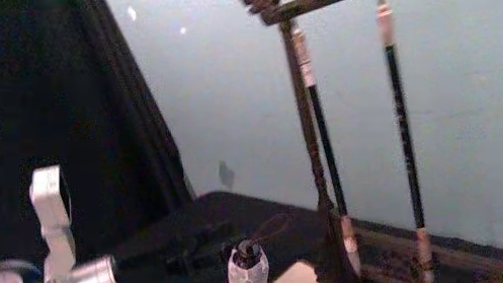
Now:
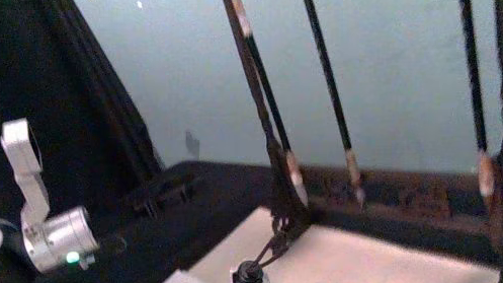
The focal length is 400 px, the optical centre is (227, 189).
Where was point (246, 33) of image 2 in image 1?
[309, 83]
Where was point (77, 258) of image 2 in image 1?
out of view
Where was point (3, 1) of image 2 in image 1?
[46, 19]
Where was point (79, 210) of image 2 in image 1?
[106, 261]
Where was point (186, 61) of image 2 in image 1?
[228, 91]
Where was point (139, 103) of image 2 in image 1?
[173, 128]
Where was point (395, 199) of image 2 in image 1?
out of view
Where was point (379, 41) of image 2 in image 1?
[453, 94]
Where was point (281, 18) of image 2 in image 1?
[339, 59]
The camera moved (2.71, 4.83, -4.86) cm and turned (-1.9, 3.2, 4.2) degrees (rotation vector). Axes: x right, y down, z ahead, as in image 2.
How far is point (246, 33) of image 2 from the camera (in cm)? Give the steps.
In image 1: (309, 83)
Lens distortion: small
Corrected for the turn = (309, 83) rotated by (1.9, -3.2, -4.2) degrees = (278, 65)
Disparity in x = 278 - 246 = 32 px
Pixels from centre = 278 - 227 = 51 px
Depth = (focal length * move right - pixels from centre * move ahead) / disparity = (400 * 2.71 - 51 * (-4.86)) / 32 = (1084 - (-247.86)) / 32 = 1331.86 / 32 = 41.6 cm
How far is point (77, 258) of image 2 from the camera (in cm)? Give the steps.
In image 1: out of view, so can't triangulate
Estimated depth: about 48.2 cm
